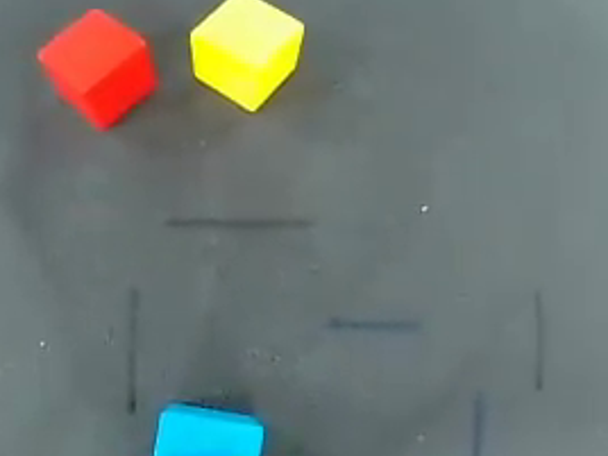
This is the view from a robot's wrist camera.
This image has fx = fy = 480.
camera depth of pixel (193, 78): 18.8 cm
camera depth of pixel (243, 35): 16.4 cm
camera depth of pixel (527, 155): 20.6 cm
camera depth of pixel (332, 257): 17.4 cm
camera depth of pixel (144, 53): 16.0 cm
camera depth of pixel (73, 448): 13.8 cm
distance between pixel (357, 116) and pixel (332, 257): 6.1 cm
